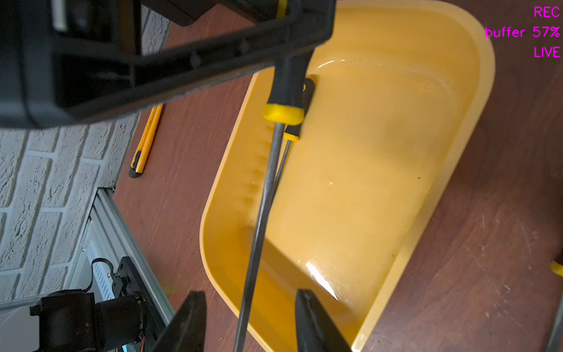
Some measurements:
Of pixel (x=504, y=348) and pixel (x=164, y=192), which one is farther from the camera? pixel (x=164, y=192)
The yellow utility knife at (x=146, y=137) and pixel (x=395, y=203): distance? 42 cm
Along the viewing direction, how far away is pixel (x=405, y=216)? 21 cm
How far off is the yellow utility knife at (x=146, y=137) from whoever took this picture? 44 cm
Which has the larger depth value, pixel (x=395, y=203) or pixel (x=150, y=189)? pixel (x=150, y=189)
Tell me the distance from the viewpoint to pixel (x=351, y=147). 24 cm
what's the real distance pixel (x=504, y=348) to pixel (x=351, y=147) 16 cm
